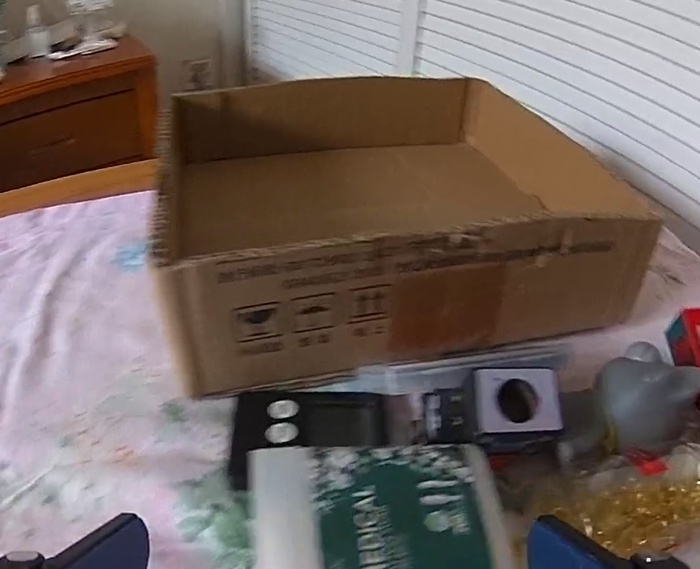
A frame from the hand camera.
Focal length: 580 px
Guess how far pixel [442, 261] is from the lens. [millimetres] Number only.
251
Which is farther away in this picture, pixel [20, 343] or pixel [475, 59]?
pixel [475, 59]
I'd like the distance from the camera to pixel [164, 297]. [millimetres] Number only.
222
Which is closest to the camera between pixel [264, 1] and pixel [226, 494]?
pixel [226, 494]
Checking: how far is pixel [370, 238] from my camera right now? [millimetres] Number only.
234
What is the direct line distance between pixel [264, 1] and pixel [475, 59]? [millimetres] Number only.
794
